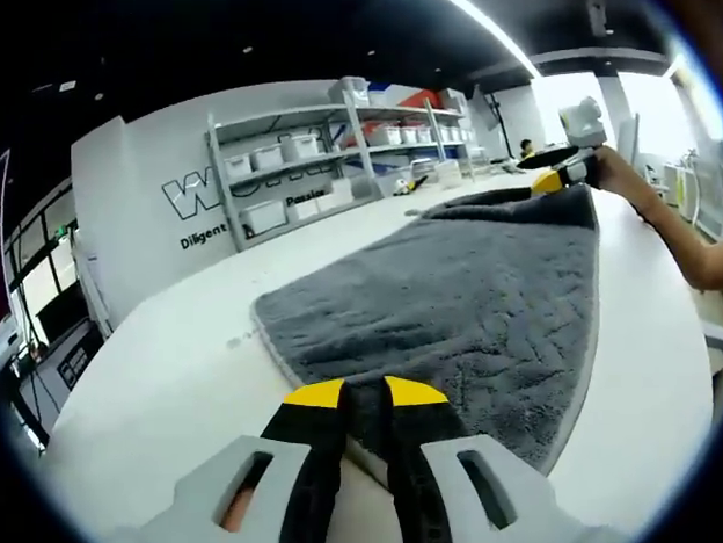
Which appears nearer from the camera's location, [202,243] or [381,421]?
[381,421]

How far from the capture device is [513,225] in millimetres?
302

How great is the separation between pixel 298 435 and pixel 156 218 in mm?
2785

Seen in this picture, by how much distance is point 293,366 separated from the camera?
151mm

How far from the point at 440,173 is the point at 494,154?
4.66 metres

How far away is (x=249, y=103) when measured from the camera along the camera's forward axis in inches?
86.68

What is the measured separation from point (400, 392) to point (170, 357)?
0.27 metres

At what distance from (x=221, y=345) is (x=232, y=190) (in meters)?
2.61

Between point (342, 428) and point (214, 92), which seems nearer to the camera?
point (342, 428)

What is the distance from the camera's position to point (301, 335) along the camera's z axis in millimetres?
187

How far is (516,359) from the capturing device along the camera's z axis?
102 mm

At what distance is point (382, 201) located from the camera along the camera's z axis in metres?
1.17

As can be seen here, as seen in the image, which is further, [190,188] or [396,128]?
[396,128]

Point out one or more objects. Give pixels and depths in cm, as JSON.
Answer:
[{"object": "white table", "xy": [184, 366], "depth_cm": 18.5}, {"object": "dark grey towel", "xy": [474, 296], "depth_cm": 17.3}]

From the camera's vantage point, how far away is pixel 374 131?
287.3cm

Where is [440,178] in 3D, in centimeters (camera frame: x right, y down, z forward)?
(37.5, -44.1, 106.2)

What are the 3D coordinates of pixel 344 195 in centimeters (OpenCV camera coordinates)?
(-18.9, -85.0, 266.2)

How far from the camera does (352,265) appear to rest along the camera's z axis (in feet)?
1.07
